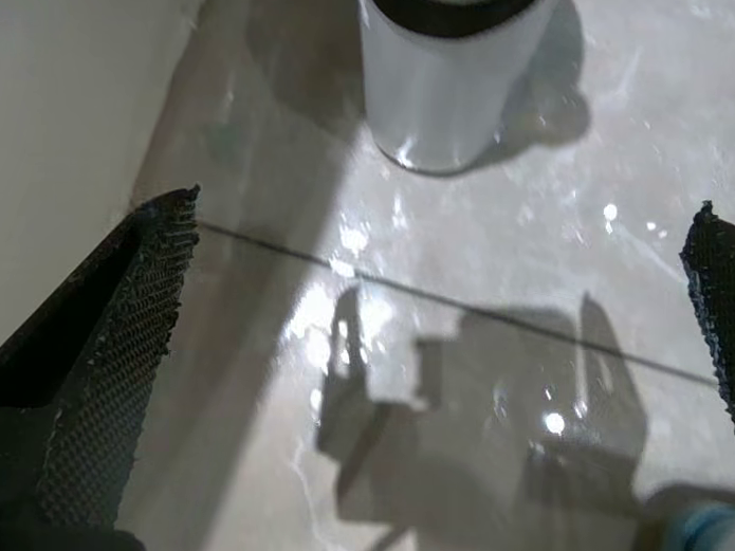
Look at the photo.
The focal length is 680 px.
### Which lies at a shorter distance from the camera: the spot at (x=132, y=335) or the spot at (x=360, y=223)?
The spot at (x=132, y=335).

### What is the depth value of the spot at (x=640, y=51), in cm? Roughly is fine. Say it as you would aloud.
Twenty-nine centimetres.

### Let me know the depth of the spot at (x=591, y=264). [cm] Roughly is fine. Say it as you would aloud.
Twenty-eight centimetres.

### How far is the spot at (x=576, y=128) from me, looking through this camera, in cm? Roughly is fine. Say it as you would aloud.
Twenty-nine centimetres.

